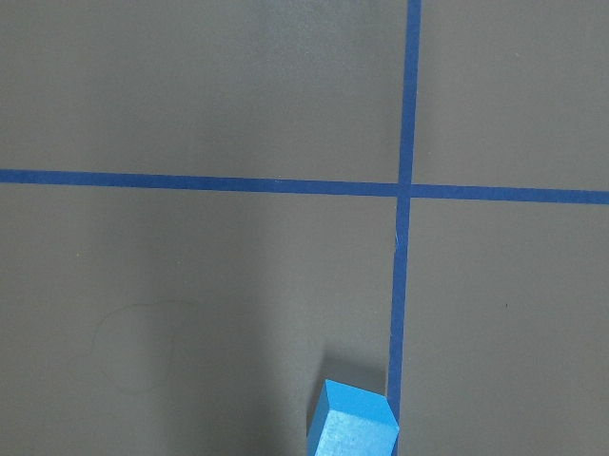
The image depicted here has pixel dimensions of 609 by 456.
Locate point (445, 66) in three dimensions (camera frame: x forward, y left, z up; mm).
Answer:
(326, -105, 119)

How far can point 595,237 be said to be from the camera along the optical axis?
0.333 metres

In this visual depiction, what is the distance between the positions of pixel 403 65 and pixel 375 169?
8.0 cm

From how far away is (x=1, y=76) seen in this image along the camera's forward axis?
0.325 m

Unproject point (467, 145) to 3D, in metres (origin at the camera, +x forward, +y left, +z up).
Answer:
(0.329, -0.122, 0.060)

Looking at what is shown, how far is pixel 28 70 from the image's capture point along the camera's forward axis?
1.067ft

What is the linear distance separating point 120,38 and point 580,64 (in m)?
0.343

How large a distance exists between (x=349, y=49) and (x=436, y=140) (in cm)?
9.3

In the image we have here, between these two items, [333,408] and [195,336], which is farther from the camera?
[195,336]

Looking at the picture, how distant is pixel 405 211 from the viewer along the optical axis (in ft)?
1.087

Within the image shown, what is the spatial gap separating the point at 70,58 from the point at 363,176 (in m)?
0.235

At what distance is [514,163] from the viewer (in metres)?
0.329

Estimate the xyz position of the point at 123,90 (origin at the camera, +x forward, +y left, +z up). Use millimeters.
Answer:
(326, 135, 101)

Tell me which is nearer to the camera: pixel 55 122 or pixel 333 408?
pixel 333 408

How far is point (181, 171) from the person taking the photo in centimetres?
32.9

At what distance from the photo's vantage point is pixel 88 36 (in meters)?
0.324

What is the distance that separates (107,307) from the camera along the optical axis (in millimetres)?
334

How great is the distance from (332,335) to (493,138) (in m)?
0.192

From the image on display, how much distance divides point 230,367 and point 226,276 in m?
0.070

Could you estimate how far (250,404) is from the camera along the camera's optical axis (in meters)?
0.339

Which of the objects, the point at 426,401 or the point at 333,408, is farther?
the point at 426,401
